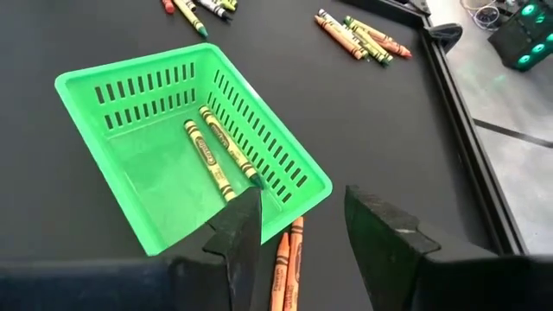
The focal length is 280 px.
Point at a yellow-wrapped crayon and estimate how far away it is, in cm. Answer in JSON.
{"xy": [244, 164], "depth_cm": 23.0}
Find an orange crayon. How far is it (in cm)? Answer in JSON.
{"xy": [282, 253], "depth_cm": 20.4}
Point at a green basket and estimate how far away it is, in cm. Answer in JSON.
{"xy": [131, 98], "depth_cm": 20.8}
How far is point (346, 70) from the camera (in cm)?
36.3
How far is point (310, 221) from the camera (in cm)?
23.2
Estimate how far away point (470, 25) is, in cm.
283.1
